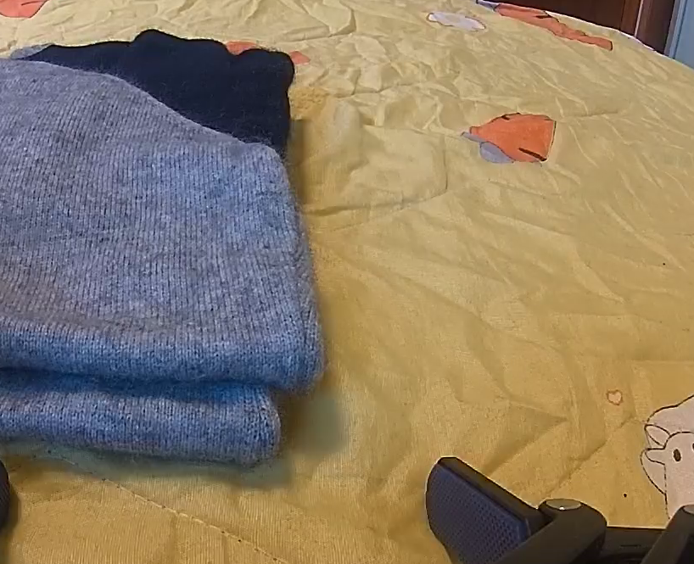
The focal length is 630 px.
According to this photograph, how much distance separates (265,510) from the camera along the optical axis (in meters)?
0.133

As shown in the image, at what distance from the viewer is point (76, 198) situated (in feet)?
0.565

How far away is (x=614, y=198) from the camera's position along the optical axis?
0.292 m

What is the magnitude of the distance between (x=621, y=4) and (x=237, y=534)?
2.678 m

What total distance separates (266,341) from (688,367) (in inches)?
5.81

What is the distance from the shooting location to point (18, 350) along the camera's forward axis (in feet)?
0.431

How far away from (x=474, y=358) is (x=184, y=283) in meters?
0.087

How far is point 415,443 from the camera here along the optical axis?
0.511 feet

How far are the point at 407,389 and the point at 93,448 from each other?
8.4 centimetres

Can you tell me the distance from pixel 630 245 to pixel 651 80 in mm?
371

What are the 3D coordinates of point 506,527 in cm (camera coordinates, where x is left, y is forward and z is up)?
(-2.8, 9.8, -4.0)

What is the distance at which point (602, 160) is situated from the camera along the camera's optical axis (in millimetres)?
328

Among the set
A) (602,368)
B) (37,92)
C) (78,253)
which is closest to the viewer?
(78,253)

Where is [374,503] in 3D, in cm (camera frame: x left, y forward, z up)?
(-0.8, 13.9, -5.0)

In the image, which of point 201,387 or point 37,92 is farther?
point 37,92

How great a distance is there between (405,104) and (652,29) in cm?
122.1

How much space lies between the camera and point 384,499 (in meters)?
0.140

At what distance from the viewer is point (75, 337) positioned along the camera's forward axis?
13.4cm

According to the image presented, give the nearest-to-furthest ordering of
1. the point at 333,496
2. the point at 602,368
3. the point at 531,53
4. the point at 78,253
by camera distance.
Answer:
the point at 333,496, the point at 78,253, the point at 602,368, the point at 531,53

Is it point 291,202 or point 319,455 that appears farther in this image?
point 291,202

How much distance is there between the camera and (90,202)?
0.173 m

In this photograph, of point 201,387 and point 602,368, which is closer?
point 201,387

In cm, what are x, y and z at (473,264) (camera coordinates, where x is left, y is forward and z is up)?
(-4.6, 22.7, 0.7)
